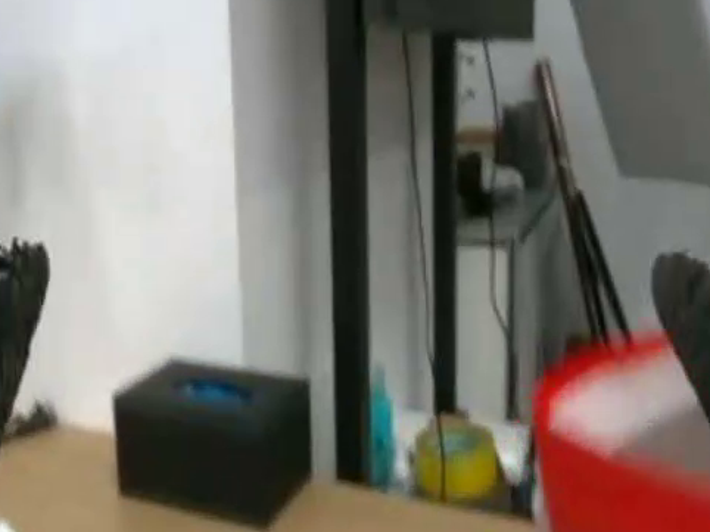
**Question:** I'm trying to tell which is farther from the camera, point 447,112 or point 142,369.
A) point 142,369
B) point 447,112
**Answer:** B) point 447,112

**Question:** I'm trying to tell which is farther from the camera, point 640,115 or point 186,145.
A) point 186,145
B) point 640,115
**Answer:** B) point 640,115

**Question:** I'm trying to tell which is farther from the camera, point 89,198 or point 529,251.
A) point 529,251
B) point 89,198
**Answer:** A) point 529,251

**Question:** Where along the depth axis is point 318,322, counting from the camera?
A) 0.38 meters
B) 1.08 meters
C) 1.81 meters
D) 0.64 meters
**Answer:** B) 1.08 meters

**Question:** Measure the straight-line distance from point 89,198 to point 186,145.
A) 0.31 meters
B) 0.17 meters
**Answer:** B) 0.17 meters

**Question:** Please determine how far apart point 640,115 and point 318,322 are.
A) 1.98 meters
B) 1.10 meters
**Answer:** B) 1.10 meters

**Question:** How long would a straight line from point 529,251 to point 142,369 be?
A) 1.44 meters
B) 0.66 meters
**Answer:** A) 1.44 meters

